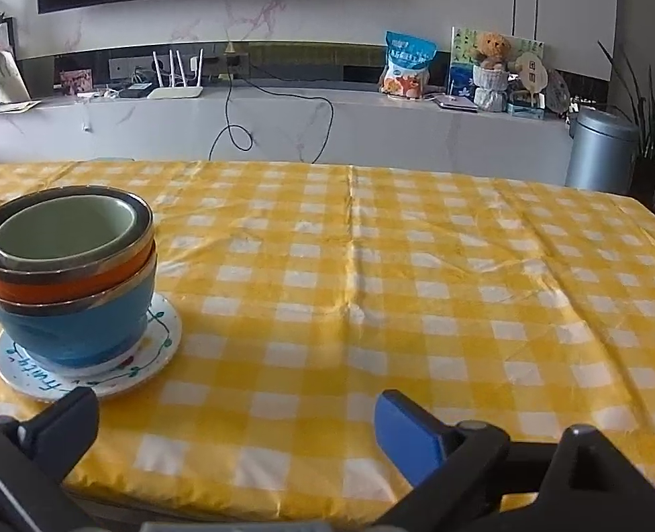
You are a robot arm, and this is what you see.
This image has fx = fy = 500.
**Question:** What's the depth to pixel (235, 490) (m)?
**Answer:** 0.258 m

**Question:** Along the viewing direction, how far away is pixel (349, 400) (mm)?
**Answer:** 328 mm

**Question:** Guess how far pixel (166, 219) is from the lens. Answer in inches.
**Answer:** 21.8 in

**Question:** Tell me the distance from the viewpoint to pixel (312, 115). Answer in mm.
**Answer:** 1653 mm

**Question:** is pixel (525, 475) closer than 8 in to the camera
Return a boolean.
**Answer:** True

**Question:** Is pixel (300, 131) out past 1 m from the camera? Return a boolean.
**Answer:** True

